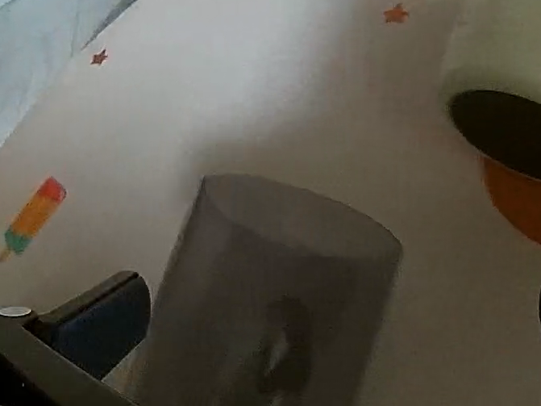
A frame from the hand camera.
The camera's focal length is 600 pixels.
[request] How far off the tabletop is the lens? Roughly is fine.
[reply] It's 20 centimetres up.
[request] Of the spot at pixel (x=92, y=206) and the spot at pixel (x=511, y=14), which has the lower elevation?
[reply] It's the spot at pixel (x=92, y=206).
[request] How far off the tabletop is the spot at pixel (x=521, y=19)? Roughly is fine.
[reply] Its height is 7 centimetres.
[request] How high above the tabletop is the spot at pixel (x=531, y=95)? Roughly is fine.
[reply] Its height is 6 centimetres.
